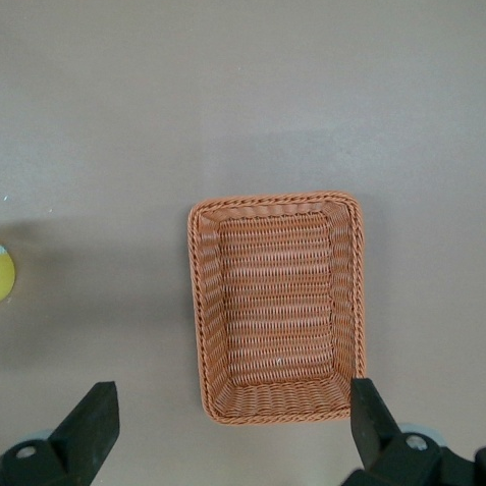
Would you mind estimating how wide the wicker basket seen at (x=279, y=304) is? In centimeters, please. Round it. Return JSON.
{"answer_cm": 24}
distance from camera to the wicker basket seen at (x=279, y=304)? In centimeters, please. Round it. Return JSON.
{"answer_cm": 62}
